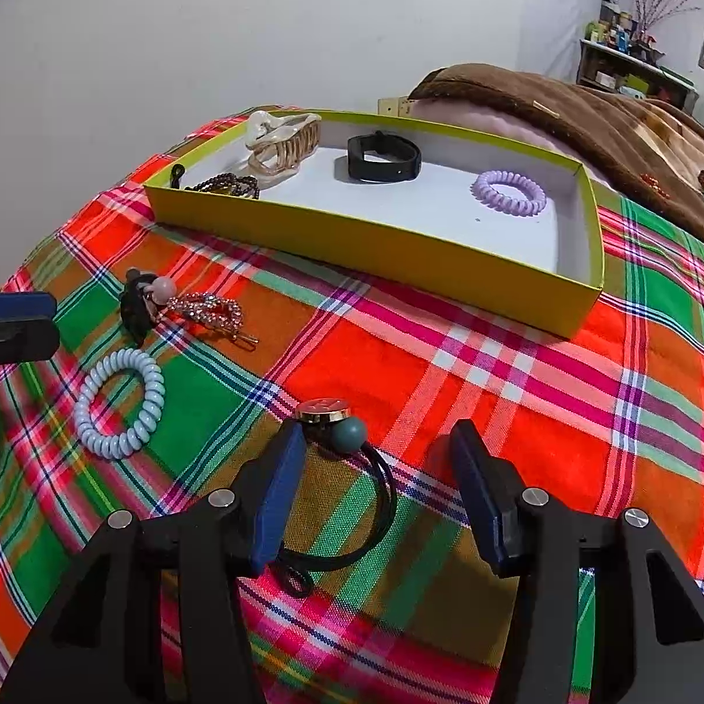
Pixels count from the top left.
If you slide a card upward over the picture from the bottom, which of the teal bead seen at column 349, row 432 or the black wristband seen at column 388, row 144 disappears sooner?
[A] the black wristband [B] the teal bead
B
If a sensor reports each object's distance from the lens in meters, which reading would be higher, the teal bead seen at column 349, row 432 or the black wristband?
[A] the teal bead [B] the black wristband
B
